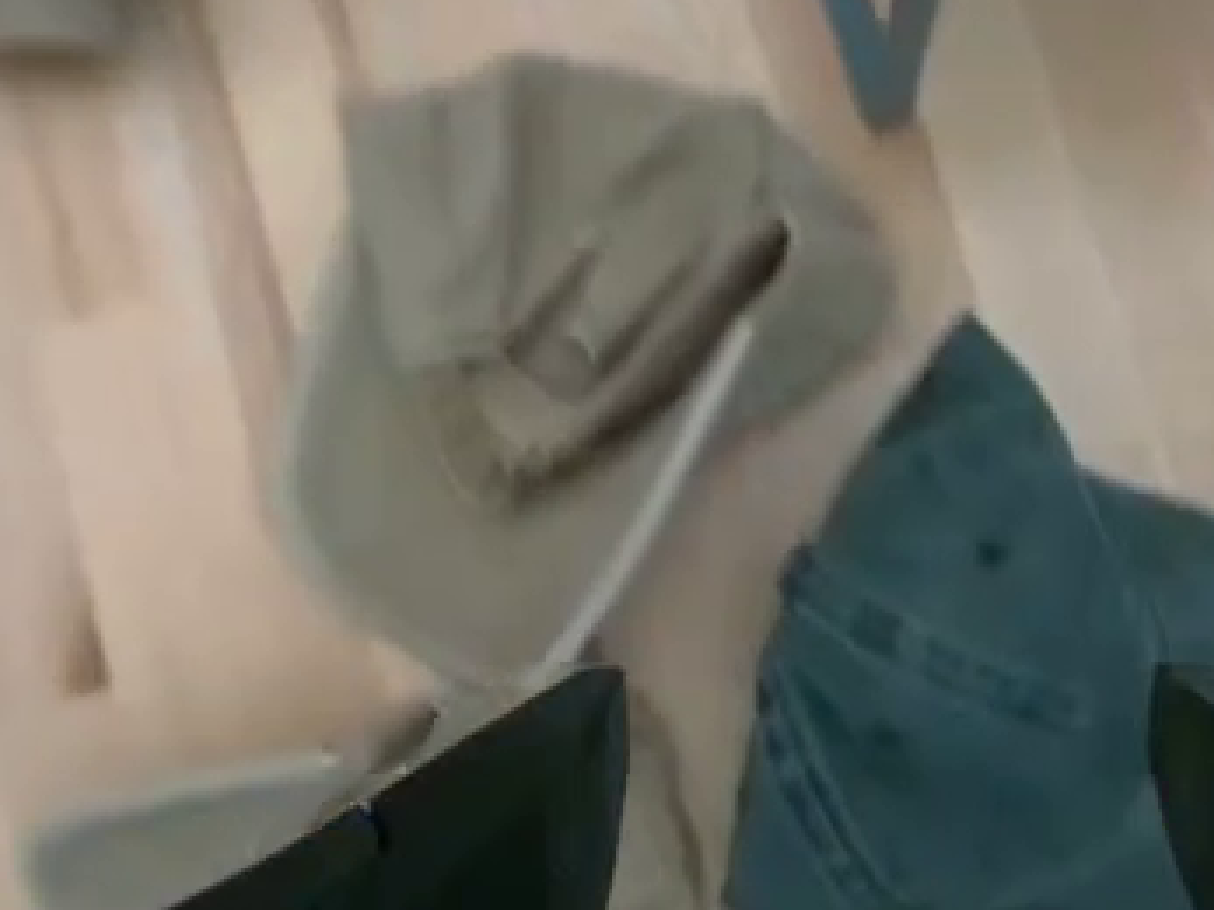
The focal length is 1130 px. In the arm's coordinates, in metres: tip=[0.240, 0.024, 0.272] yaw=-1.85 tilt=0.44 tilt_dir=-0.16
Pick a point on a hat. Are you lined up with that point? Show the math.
Hat: at (1005, 582)
Going straight down, the gripper lands at: (856, 642)
Error right in the picture ≈ 0.042 m
Error up in the picture ≈ 0.017 m
Picture right, in the arm's axes = (cos(yaw), sin(yaw)) = (cos(-1.85), sin(-1.85)) = (-0.276, -0.961)
Picture up, in the arm's axes = (-sin(yaw), cos(yaw)) = (0.961, -0.276)
Move = error right · picture right + error up · picture up = 0.042 · (-0.276, -0.961) + 0.017 · (0.961, -0.276) = (0.005, -0.045) m
Goal = tip + move = (0.240, 0.024) + (0.005, -0.045) = (0.245, -0.021) m
Distance to move = √(0.005² + (-0.045)²) = 0.045 m
Lined up (within 0.02 m)? 0.045 ≥ 0.02, so no
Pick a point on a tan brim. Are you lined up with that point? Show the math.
Tan brim: at (470, 579)
Going straight down, the gripper lands at: (856, 642)
Error right in the picture ≈ -0.132 m
Error up in the picture ≈ 0.019 m
Picture right, in the arm's axes = (cos(yaw), sin(yaw)) = (cos(-1.85), sin(-1.85)) = (-0.276, -0.961)
Picture up, in the arm's axes = (-sin(yaw), cos(yaw)) = (0.961, -0.276)
Move = error right · picture right + error up · picture up = -0.132 · (-0.276, -0.961) + 0.019 · (0.961, -0.276) = (0.055, 0.122) m
Goal = tip + move = (0.240, 0.024) + (0.055, 0.122) = (0.295, 0.146) m
Distance to move = √(0.055² + 0.122²) = 0.134 m
Lined up (within 0.02 m)? 0.134 ≥ 0.02, so no
